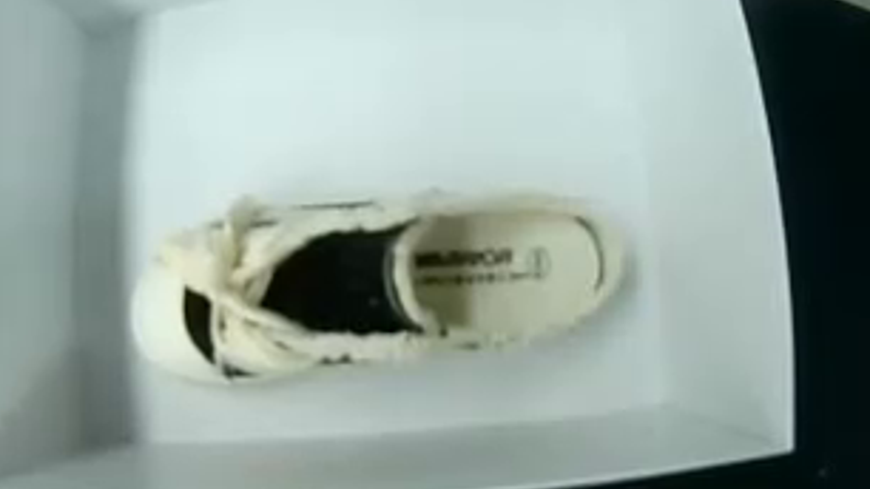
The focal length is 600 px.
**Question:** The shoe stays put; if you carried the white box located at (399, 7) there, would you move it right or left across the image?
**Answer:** left

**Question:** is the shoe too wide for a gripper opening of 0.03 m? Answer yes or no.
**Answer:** yes

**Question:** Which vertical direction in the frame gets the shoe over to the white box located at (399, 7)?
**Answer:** up

